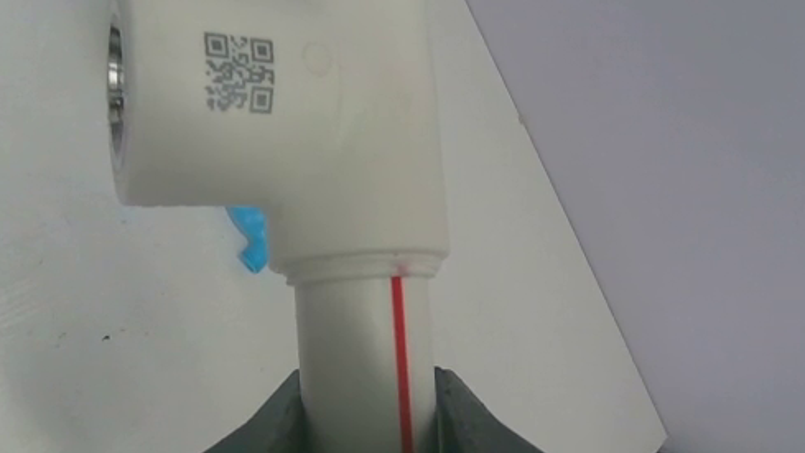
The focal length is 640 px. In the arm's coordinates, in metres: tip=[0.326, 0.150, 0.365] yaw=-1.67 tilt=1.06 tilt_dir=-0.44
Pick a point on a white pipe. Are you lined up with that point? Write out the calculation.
White pipe: pixel (366, 356)
Spot straight below the gripper: (125, 372)
Offset right in the picture: about -0.023 m, after correcting for the viewing angle (in raw pixels, the point is right of the landing spot)
Offset up in the picture: about 0.006 m
Picture right, in the arm's axes = (cos(yaw), sin(yaw)) = (cos(-1.67), sin(-1.67)) = (-0.099, -0.995)
Picture up, in the arm's axes = (-sin(yaw), cos(yaw)) = (0.995, -0.099)
Move = offset right * picture right + offset up * picture up = -0.023 * (-0.099, -0.995) + 0.006 * (0.995, -0.099) = (0.008, 0.022) m
Goal = tip + move = (0.326, 0.150) + (0.008, 0.022) = (0.334, 0.172) m
Distance to move = sqrt(0.008^2 + 0.022^2) = 0.023 m
Lined up (within 0.02 m)? 0.023 >= 0.02, so no
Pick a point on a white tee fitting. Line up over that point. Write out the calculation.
White tee fitting: pixel (274, 93)
Spot straight below the gripper: (125, 372)
Offset right in the picture: about -0.043 m, after correcting for the viewing angle (in raw pixels, the point is right of the landing spot)
Offset up in the picture: about 0.044 m
Picture right, in the arm's axes = (cos(yaw), sin(yaw)) = (cos(-1.67), sin(-1.67)) = (-0.099, -0.995)
Picture up, in the arm's axes = (-sin(yaw), cos(yaw)) = (0.995, -0.099)
Move = offset right * picture right + offset up * picture up = -0.043 * (-0.099, -0.995) + 0.044 * (0.995, -0.099) = (0.048, 0.038) m
Goal = tip + move = (0.326, 0.150) + (0.048, 0.038) = (0.374, 0.188) m
Distance to move = sqrt(0.048^2 + 0.038^2) = 0.061 m
Already lined up (within 0.02 m)? 0.061 >= 0.02, so no
